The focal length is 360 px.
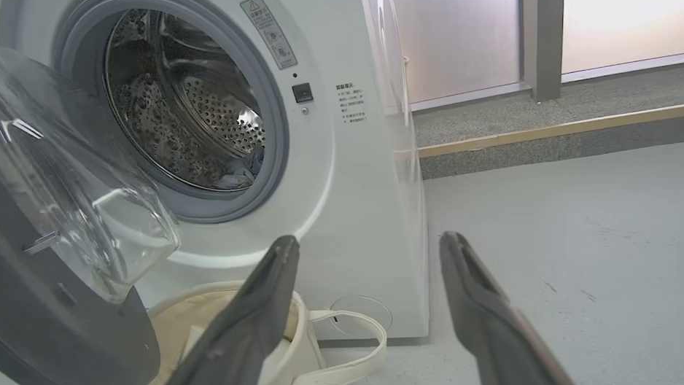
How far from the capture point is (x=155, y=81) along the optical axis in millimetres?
826

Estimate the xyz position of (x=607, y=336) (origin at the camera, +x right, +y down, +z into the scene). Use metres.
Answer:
(0.443, 0.241, 0.561)

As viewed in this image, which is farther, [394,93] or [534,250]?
[534,250]

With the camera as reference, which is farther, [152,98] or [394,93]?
[152,98]

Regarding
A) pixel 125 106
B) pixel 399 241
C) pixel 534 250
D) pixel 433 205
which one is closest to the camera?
pixel 399 241

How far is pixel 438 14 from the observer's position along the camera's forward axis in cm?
121.6

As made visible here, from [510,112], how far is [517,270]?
660mm

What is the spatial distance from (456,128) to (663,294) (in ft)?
2.452

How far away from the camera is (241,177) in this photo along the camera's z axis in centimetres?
70.2

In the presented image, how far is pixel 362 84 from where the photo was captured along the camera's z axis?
1.385ft

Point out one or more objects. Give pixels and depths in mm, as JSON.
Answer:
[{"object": "clothes", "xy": [243, 168], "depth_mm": 733}, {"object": "raised kerb", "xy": [633, 123], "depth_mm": 983}]

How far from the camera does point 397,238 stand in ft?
1.725

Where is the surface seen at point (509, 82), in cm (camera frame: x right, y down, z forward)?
(62.0, -40.8, 129.5)

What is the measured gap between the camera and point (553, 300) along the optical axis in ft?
2.148

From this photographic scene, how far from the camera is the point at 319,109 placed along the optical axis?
0.464m

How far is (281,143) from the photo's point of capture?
0.498 m

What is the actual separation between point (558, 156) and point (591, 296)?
57.7 centimetres

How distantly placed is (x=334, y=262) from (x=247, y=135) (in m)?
0.479
